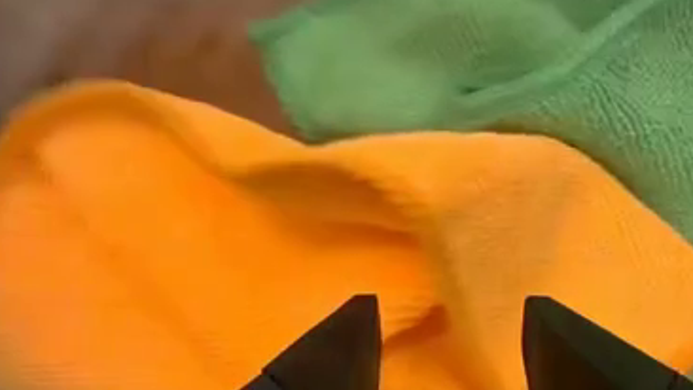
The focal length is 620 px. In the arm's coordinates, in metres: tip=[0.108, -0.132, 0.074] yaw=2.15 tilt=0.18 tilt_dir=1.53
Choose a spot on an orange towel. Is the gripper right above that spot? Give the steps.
Orange towel: pixel (326, 275)
Spot straight below the gripper: (392, 149)
Error right in the picture ≈ -0.023 m
Error up in the picture ≈ -0.016 m
Picture right, in the arm's axes = (cos(yaw), sin(yaw)) = (cos(2.15), sin(2.15)) = (-0.547, 0.837)
Picture up, in the arm's axes = (-sin(yaw), cos(yaw)) = (-0.837, -0.547)
Move = error right × picture right + error up × picture up = -0.023 × (-0.547, 0.837) + (-0.016) × (-0.837, -0.547) = (0.026, -0.010) m
Target = tip + move = (0.108, -0.132) + (0.026, -0.010) = (0.134, -0.142) m
Length of the move = √(0.026² + (-0.010)²) = 0.028 m
Lined up (within 0.02 m)? 0.028 ≥ 0.02, so no
